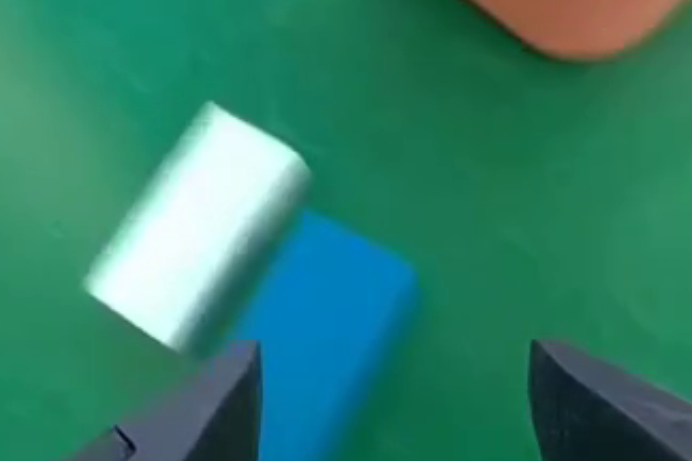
To line up with the pale mint block near (197, 227), the gripper should sidestep left.
from the camera's view, the dark blue block near (317, 353) is, relative to the pale mint block near (197, 227), on the right.
Toward the pale mint block near (197, 227), the dark blue block near (317, 353) must move in the image in this vertical direction: up.
